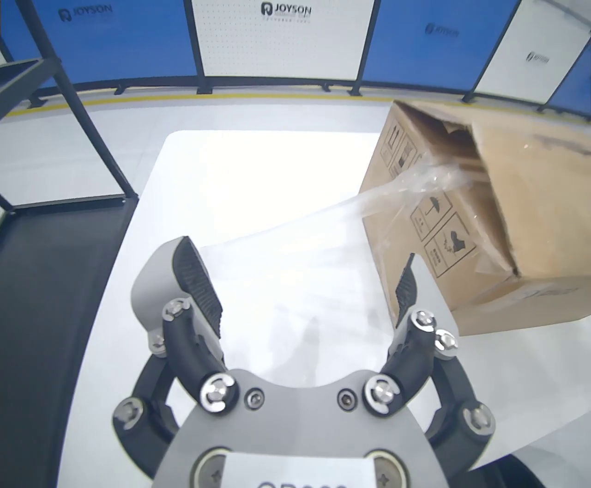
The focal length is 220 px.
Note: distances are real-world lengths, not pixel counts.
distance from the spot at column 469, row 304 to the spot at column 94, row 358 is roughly 36 cm
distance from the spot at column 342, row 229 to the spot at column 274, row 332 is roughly 19 cm
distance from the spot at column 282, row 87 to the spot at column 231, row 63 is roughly 52 cm
